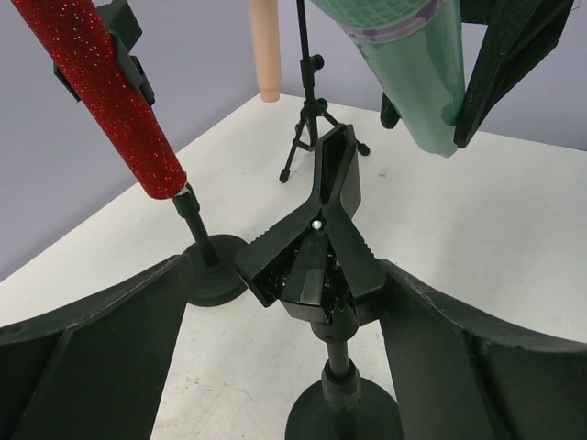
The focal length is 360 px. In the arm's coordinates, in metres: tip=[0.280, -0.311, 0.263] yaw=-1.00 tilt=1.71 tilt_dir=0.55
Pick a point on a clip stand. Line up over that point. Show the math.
Clip stand: at (315, 238)
Going straight down, the gripper lands at: (279, 265)
Error right in the picture ≈ 0.016 m
Error up in the picture ≈ 0.001 m
Picture right, in the arm's axes = (cos(yaw), sin(yaw)) = (cos(-1.00), sin(-1.00)) = (0.540, -0.841)
Picture up, in the arm's axes = (-sin(yaw), cos(yaw)) = (0.841, 0.540)
Move = error right × picture right + error up × picture up = 0.016 × (0.540, -0.841) + 0.001 × (0.841, 0.540) = (0.009, -0.013) m
Target = tip + move = (0.280, -0.311) + (0.009, -0.013) = (0.289, -0.324) m
Distance to move = √(0.009² + (-0.013)²) = 0.016 m
Already lined up (within 0.02 m)? 0.016 < 0.02, so yes
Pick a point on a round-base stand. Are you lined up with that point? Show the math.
Round-base stand: at (213, 275)
Going straight down, the gripper lands at: (279, 265)
Error right in the picture ≈ -0.126 m
Error up in the picture ≈ 0.189 m (as if seen from straight overhead; perspective puts the point's pixel below the landing spot)
Picture right, in the arm's axes = (cos(yaw), sin(yaw)) = (cos(-1.00), sin(-1.00)) = (0.540, -0.841)
Picture up, in the arm's axes = (-sin(yaw), cos(yaw)) = (0.841, 0.540)
Move = error right × picture right + error up × picture up = -0.126 × (0.540, -0.841) + 0.189 × (0.841, 0.540) = (0.091, 0.208) m
Target = tip + move = (0.280, -0.311) + (0.091, 0.208) = (0.371, -0.103) m
Distance to move = √(0.091² + 0.208²) = 0.227 m
Lined up (within 0.02 m)? 0.227 ≥ 0.02, so no
